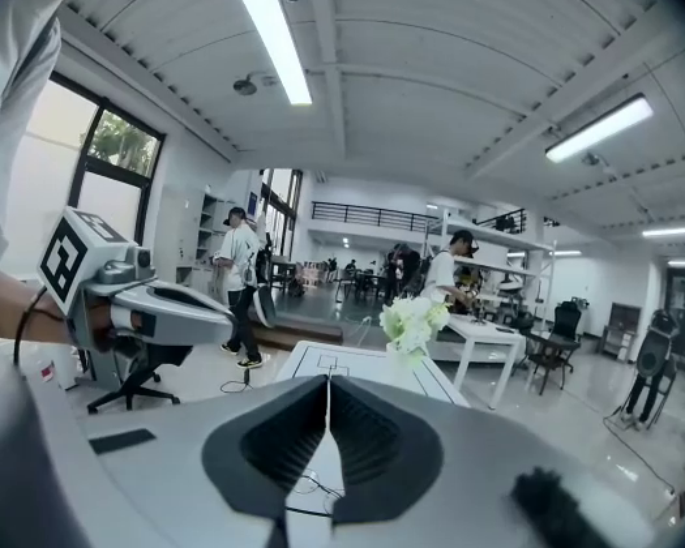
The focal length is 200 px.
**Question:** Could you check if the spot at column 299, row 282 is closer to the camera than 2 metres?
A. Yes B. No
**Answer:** B

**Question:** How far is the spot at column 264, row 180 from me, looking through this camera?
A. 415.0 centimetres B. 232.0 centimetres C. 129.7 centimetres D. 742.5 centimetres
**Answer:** A

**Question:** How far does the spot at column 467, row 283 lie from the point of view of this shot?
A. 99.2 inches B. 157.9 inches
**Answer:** A

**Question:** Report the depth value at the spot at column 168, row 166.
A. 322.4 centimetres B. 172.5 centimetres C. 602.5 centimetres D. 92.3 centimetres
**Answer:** B

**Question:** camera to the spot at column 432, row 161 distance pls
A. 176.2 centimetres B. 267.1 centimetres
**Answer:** B

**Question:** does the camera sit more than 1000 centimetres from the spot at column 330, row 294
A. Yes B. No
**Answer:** B

